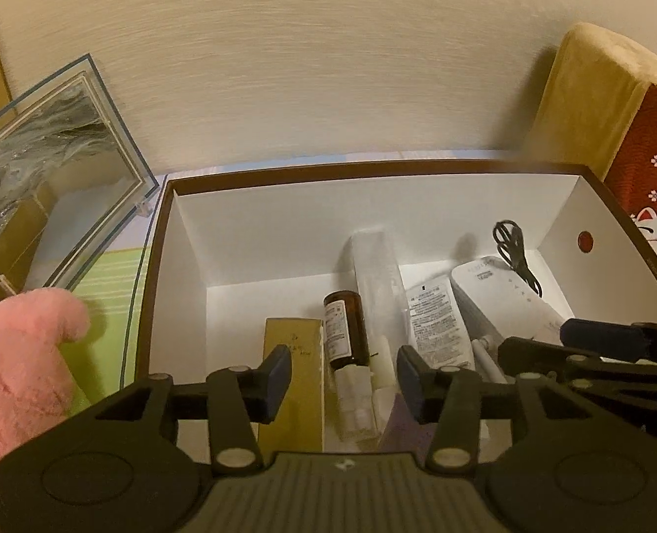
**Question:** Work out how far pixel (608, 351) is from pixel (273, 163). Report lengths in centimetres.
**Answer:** Somewhere around 38.9 centimetres.

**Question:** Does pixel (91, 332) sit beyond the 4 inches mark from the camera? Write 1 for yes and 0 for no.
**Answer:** 1

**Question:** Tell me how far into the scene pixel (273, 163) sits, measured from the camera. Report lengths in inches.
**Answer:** The depth is 16.8 inches.

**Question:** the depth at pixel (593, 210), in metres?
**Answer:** It's about 0.260 metres away.

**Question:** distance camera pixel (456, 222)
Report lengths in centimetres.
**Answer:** About 29.1 centimetres.

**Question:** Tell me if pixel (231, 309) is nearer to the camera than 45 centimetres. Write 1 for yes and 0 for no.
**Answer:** 1

